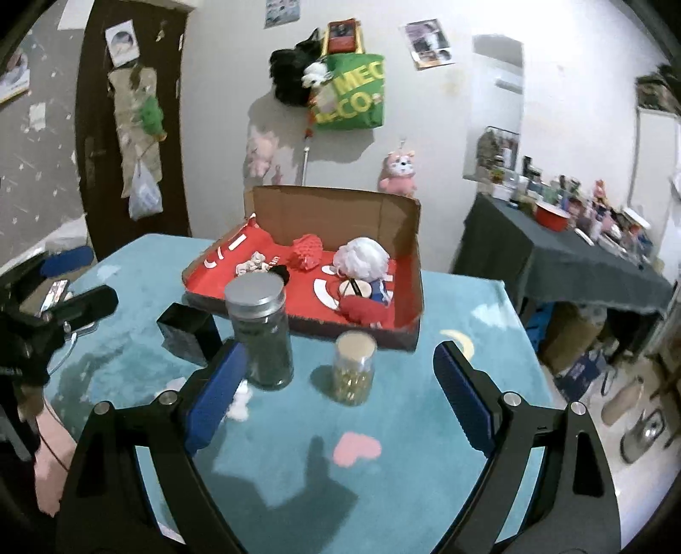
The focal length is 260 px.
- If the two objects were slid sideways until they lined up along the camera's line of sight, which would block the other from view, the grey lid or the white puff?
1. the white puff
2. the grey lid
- 2
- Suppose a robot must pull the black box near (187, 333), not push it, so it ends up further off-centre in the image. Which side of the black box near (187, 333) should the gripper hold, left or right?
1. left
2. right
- 1
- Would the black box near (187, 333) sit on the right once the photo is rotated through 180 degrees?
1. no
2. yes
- 2
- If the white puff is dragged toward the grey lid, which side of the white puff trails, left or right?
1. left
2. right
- 2
